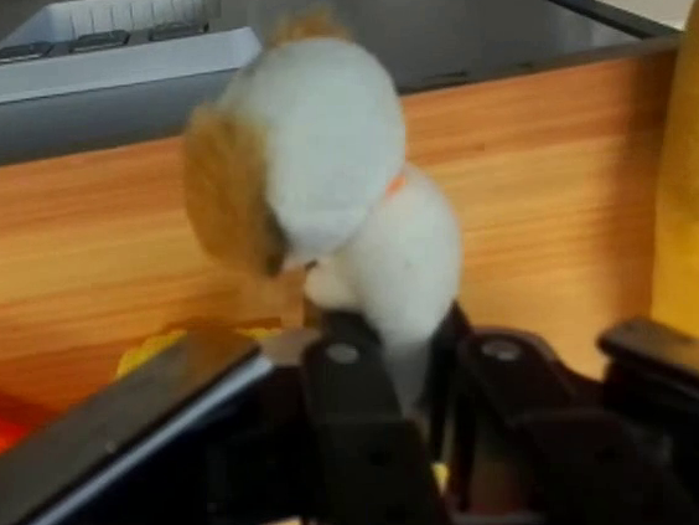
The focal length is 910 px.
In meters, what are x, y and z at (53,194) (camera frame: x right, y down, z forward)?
(-0.065, -0.015, 0.194)

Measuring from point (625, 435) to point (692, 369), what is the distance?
0.025 m

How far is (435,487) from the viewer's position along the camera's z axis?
97 mm

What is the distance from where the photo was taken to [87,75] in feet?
0.931

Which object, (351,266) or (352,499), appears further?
(351,266)

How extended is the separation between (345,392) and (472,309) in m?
0.102

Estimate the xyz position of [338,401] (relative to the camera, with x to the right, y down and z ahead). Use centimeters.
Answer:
(-0.2, 1.7, 11.5)

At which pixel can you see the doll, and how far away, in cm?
(345, 159), 13.1 cm

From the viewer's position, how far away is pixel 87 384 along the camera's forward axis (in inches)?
8.43

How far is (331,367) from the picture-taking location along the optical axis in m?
0.126

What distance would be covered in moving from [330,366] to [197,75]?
0.177 metres

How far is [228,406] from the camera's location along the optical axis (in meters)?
0.114

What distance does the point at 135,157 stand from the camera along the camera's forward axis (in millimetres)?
193

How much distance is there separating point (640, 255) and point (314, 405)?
0.401 ft

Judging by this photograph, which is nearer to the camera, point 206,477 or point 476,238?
point 206,477

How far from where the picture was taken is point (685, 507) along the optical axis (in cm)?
9.8

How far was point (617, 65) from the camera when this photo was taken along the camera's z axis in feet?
0.641

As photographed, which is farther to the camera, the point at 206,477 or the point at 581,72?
the point at 581,72
